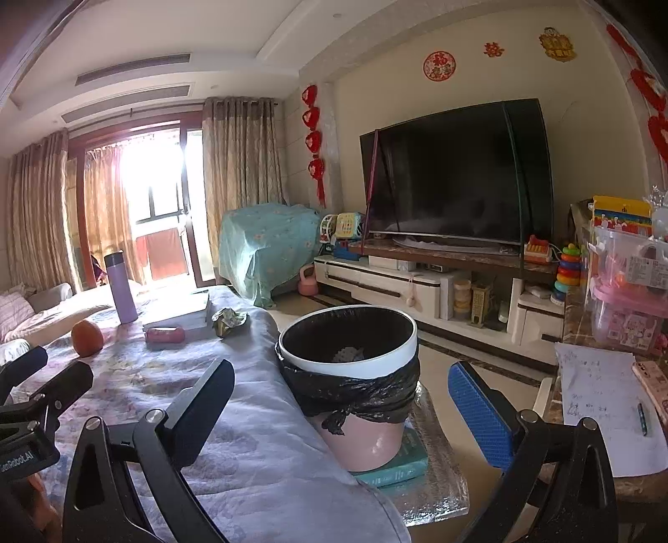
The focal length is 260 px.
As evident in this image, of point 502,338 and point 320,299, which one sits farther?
point 320,299

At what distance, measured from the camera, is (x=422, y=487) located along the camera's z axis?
1.096 feet

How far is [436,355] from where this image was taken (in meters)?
1.044

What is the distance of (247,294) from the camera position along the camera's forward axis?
1.955 meters

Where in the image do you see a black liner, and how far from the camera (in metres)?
[369, 397], 0.266 metres

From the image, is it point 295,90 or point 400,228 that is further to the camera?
point 295,90

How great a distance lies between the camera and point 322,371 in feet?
0.884

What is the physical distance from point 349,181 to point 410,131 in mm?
794

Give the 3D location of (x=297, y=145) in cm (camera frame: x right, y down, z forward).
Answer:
(-41.9, -144.4, 232.8)

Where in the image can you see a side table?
(557, 411)

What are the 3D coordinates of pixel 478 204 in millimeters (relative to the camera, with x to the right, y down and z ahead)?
(638, -376, 1013)

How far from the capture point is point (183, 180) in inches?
82.42

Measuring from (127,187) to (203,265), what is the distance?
5.769 ft

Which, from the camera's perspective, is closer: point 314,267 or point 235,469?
point 235,469

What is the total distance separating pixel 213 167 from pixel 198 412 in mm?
2662

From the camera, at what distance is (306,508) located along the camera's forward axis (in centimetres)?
13.5

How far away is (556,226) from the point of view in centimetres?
78.1

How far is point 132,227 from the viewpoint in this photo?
2.537 meters

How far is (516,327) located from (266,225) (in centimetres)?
187.4

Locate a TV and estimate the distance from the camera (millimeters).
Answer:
[455,173], 1057 millimeters
